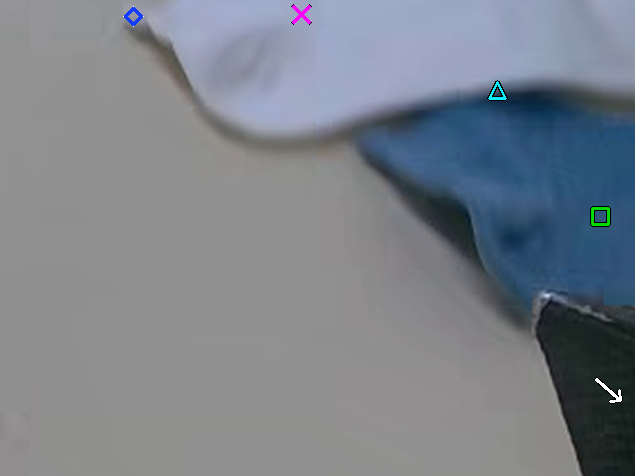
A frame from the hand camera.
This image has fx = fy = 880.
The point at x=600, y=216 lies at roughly 10.6in from the camera.
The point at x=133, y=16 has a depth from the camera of 11.8in.
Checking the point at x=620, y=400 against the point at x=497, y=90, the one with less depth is the point at x=620, y=400.
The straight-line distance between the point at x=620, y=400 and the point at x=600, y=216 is 7.4in.
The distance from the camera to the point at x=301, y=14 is 12.0in.
